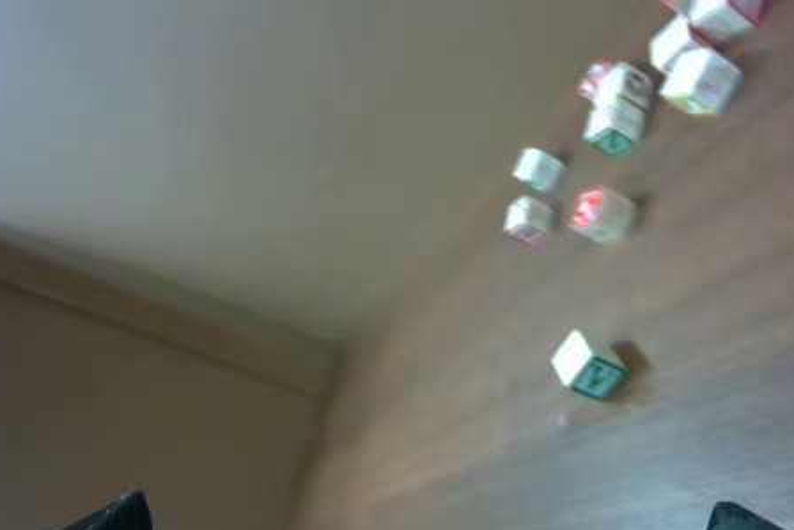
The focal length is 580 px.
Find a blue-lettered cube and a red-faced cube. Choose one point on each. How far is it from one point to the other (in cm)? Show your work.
Blue-lettered cube: at (587, 364), depth ≈ 36.1 cm
Red-faced cube: at (603, 215), depth ≈ 41.6 cm
Gap in the image plane ≈ 10.7 cm
Depth gap = 41.6 − 36.1 = 5.5 cm
Distance = √(gap in the image plane² + depth gap²) = √(10.7² + 5.5²) = 12.0 cm
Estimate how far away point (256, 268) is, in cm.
98.3
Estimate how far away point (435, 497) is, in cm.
54.2
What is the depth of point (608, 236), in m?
0.430
